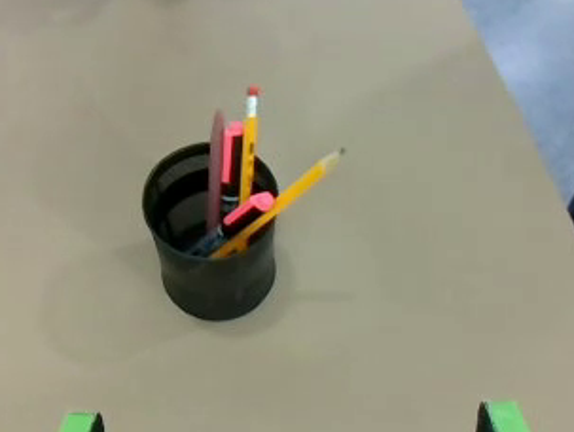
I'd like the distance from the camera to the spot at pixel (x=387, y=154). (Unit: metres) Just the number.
0.553

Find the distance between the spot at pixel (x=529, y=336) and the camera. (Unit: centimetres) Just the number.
47.8

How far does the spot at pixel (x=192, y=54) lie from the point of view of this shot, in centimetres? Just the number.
60.0

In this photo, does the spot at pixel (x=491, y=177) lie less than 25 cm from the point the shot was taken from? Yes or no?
No.

